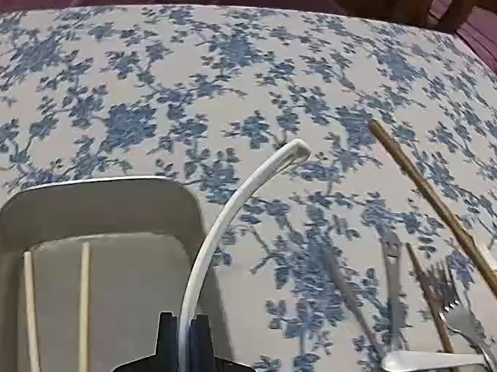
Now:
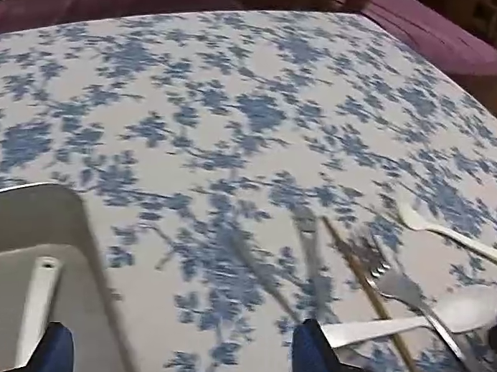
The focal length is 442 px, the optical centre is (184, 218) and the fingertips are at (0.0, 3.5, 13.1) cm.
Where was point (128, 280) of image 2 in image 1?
[225, 280]
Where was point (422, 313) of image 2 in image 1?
[481, 351]
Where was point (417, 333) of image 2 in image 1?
[473, 369]
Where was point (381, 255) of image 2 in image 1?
[453, 290]
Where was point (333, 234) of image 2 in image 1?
[414, 262]
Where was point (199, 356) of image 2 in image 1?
[282, 363]
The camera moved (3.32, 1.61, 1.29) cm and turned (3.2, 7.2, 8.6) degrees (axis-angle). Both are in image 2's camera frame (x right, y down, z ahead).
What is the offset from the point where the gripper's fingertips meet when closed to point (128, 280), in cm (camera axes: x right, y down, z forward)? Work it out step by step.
Same point in image 1: (225, 280)
Lens distortion: small
With the camera's turn undone = (225, 280) rotated by (-3.2, -7.2, -8.6) degrees = (180, 302)
Shift in x = 180 - 128 = 52 px
Pixels from centre = 180 - 184 = -4 px
Depth = (focal length * move right - pixels from centre * move ahead) / shift = (442 * 3.32 - (-4) * 1.29) / 52 = (1467.44 - (-5.16)) / 52 = 1472.6 / 52 = 28.3 cm
Right of the camera = (x - centre x) * depth / focal length = (128 - 184) * 28.3 / 442 = -3.6 cm
Down from the camera = (y - centre y) * depth / focal length = (280 - 218) * 28.3 / 442 = 4.0 cm
From the fingertips = (right, down, depth) - fingertips = (-3.6, 4.0, 28.3) - (0.0, 3.5, 13.1) = (-3.6, 0.5, 15.2) cm
If I closed now, would that point be between the fingertips? no
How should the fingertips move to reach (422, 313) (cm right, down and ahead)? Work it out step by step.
Same point in image 1: (481, 351)
Lens distortion: too large to triangulate
Depth: about 27.5 cm
Right of the camera: about 16.9 cm
Down from the camera: about 6.8 cm
From the fingertips = (right, down, depth) - fingertips = (16.9, 6.8, 27.5) - (0.0, 3.5, 13.1) = (16.9, 3.3, 14.4) cm
If I closed now, would that point be between the fingertips? no
